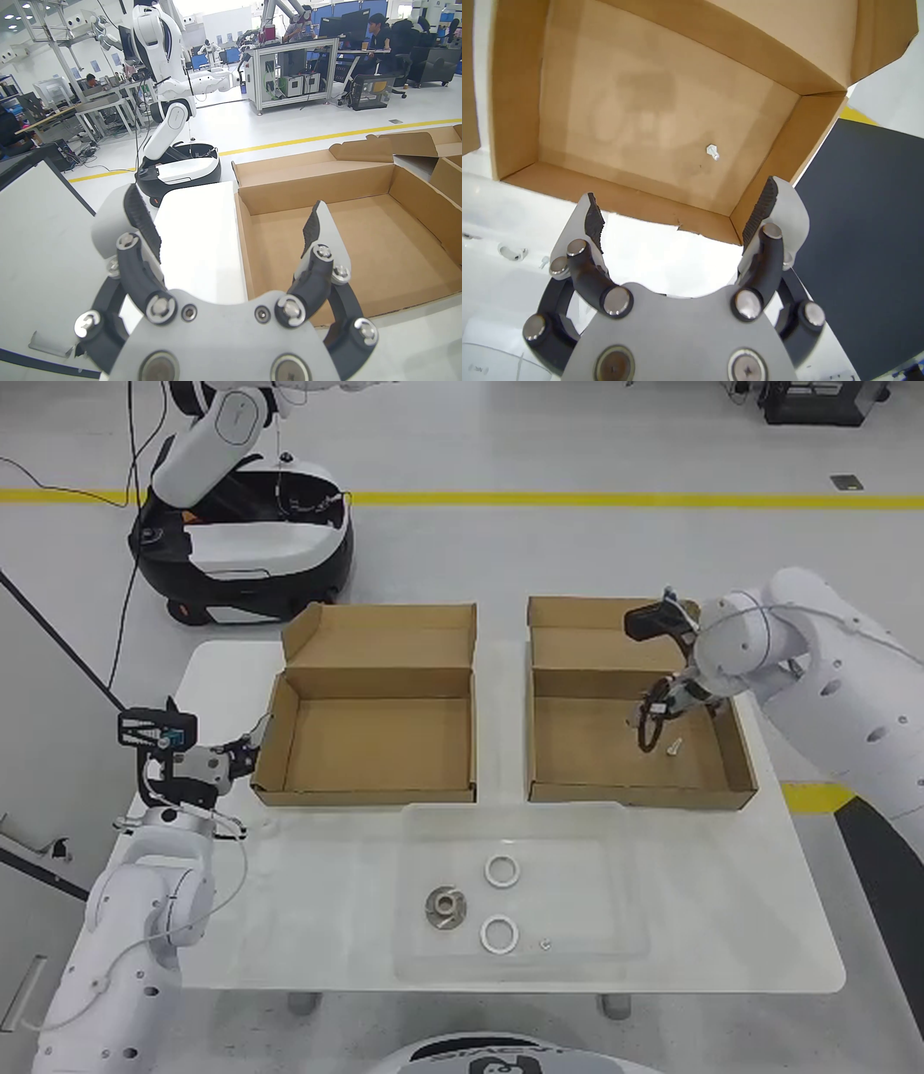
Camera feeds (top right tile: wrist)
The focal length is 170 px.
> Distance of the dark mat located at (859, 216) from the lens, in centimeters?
about 63.0 centimeters
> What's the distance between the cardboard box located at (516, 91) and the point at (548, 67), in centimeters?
about 4.5 centimeters
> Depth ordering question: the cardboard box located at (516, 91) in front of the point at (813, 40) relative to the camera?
nope
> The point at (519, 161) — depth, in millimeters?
about 202 millimeters
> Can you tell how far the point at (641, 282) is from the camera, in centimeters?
about 37.1 centimeters
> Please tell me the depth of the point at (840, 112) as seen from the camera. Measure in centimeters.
about 16.1 centimeters
